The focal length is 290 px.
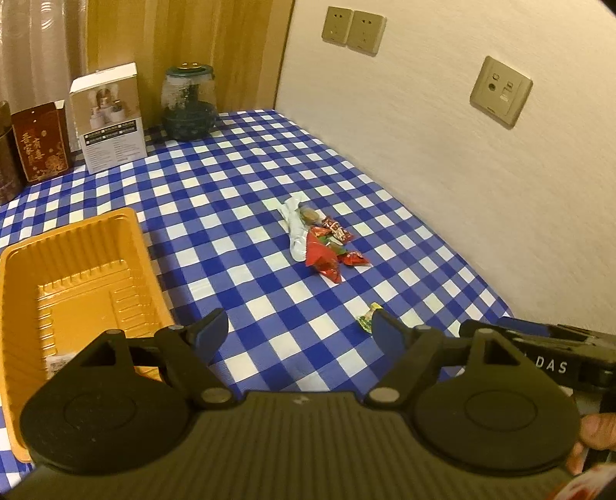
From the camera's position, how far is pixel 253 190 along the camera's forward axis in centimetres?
48.7

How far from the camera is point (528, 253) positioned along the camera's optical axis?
350mm

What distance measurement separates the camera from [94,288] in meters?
0.300

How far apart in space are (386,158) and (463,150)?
169mm

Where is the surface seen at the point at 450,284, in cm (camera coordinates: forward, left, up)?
(41.1, -24.1, -6.6)

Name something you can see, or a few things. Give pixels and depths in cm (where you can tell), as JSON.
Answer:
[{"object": "smooth blue-and-white checked cloth", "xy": [239, 184], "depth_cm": 49.3}, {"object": "glass jar", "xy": [189, 102]}, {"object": "dark red box", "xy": [40, 140]}, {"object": "white carton", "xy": [109, 117], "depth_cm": 40.3}, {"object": "tray", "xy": [77, 269], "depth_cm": 30.3}]

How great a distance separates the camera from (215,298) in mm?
332

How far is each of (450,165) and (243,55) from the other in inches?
21.75

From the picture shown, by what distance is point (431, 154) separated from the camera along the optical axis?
45.3 centimetres

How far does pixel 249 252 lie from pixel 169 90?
0.386m

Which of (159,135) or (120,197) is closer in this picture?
(120,197)

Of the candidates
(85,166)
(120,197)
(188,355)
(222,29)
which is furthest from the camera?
(222,29)

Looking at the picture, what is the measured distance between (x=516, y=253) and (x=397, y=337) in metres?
0.405

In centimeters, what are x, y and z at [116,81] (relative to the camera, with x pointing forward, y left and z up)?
(36.4, 31.9, 28.2)

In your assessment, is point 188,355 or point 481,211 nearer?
point 188,355

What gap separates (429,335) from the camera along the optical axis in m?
0.092

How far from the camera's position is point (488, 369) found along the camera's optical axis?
6.1 cm

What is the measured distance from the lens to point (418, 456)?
39 mm
